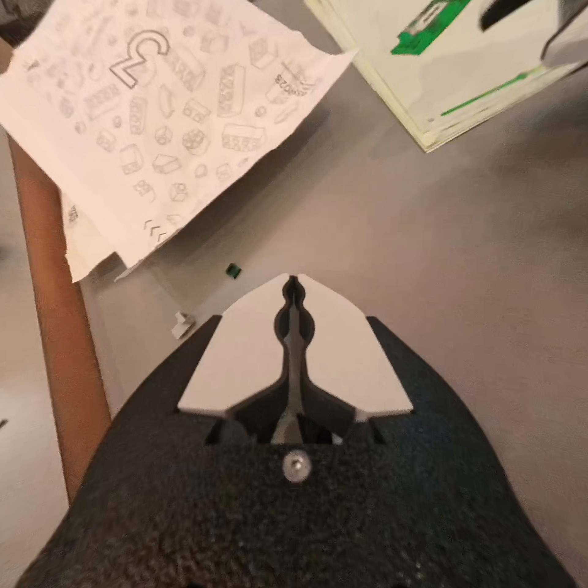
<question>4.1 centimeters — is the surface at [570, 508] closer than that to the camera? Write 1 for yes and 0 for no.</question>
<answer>0</answer>
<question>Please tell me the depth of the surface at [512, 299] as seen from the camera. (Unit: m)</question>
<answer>approximately 0.122 meters</answer>
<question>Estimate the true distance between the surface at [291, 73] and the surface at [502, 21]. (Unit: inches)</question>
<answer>approximately 5.3 inches</answer>
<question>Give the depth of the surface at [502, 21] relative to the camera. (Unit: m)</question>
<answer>approximately 0.152 meters</answer>
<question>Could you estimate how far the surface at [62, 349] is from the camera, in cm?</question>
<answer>approximately 15.9 centimeters</answer>
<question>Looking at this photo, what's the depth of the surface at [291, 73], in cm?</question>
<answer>approximately 15.0 centimeters</answer>
